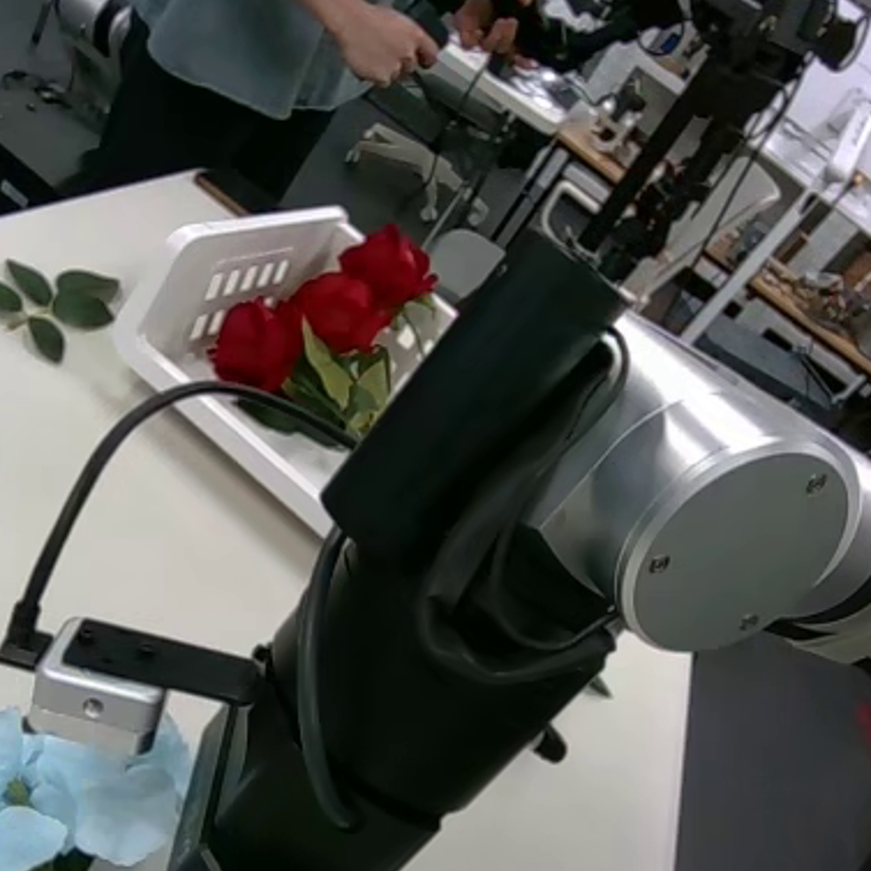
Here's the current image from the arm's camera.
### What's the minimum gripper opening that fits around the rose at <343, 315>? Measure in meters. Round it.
0.07 meters wide.

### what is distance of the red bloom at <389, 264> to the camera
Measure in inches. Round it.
The depth is 29 inches.

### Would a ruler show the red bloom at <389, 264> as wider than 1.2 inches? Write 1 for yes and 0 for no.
1

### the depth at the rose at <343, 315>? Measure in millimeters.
734 millimeters, roughly.

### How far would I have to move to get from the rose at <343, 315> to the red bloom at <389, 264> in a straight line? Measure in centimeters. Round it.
~6 centimeters

